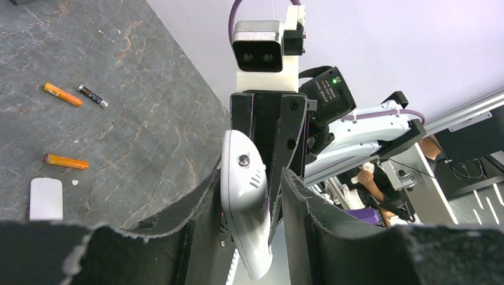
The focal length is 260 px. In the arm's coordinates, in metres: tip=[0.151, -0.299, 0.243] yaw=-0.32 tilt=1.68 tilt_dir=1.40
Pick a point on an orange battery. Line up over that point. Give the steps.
Orange battery: at (51, 89)
Going straight down, the gripper lands at: (56, 280)
Gap right in the picture ≈ -0.122 m
Gap up in the picture ≈ 0.182 m
Picture right, in the arm's axes = (cos(yaw), sin(yaw)) = (cos(-0.32), sin(-0.32)) = (0.949, -0.315)
Picture up, in the arm's axes = (-sin(yaw), cos(yaw)) = (0.315, 0.949)
Move = gap right × picture right + gap up × picture up = -0.122 × (0.949, -0.315) + 0.182 × (0.315, 0.949) = (-0.058, 0.211) m
Goal = tip + move = (0.151, -0.299) + (-0.058, 0.211) = (0.093, -0.088) m
Distance to move = √((-0.058)² + 0.211²) = 0.219 m
Already lined up (within 0.02 m)? 0.219 ≥ 0.02, so no
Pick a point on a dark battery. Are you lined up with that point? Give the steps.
Dark battery: at (97, 99)
Going straight down, the gripper lands at: (56, 280)
Gap right in the picture ≈ -0.079 m, after correcting for the viewing angle (in raw pixels, the point is right of the landing spot)
Gap up in the picture ≈ 0.219 m
Picture right, in the arm's axes = (cos(yaw), sin(yaw)) = (cos(-0.32), sin(-0.32)) = (0.949, -0.315)
Picture up, in the arm's axes = (-sin(yaw), cos(yaw)) = (0.315, 0.949)
Move = gap right × picture right + gap up × picture up = -0.079 × (0.949, -0.315) + 0.219 × (0.315, 0.949) = (-0.006, 0.233) m
Goal = tip + move = (0.151, -0.299) + (-0.006, 0.233) = (0.145, -0.066) m
Distance to move = √((-0.006)² + 0.233²) = 0.233 m
Lined up (within 0.02 m)? 0.233 ≥ 0.02, so no
